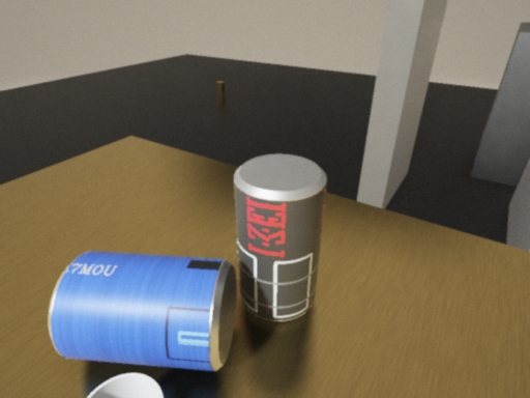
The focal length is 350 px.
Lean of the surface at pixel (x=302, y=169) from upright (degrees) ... 90
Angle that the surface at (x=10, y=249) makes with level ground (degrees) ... 0
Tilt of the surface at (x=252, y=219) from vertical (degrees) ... 0
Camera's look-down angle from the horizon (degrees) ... 31
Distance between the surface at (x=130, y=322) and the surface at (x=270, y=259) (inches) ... 3.9
